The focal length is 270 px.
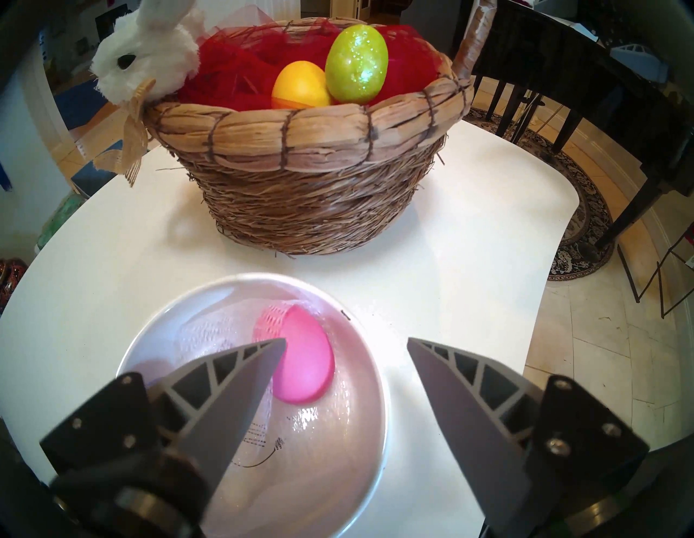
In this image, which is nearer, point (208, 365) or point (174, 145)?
point (208, 365)

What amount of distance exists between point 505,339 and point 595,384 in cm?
123.1

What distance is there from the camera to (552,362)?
0.945m

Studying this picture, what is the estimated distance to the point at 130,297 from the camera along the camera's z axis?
190 millimetres

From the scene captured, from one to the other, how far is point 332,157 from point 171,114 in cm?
8.3

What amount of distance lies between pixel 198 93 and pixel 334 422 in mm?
208

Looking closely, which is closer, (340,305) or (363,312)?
(340,305)

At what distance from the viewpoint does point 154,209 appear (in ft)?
0.791

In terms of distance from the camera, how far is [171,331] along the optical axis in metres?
0.144

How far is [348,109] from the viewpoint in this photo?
11.5cm

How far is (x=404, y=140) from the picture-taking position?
13.0 centimetres

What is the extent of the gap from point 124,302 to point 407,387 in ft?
0.737

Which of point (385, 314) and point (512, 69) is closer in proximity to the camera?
point (385, 314)

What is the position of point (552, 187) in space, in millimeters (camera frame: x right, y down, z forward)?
(258, -101, 298)

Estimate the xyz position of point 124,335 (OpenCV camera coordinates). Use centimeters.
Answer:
(-16.7, 5.1, 17.3)

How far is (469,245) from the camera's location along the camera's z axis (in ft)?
0.784

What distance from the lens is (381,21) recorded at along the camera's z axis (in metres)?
3.696
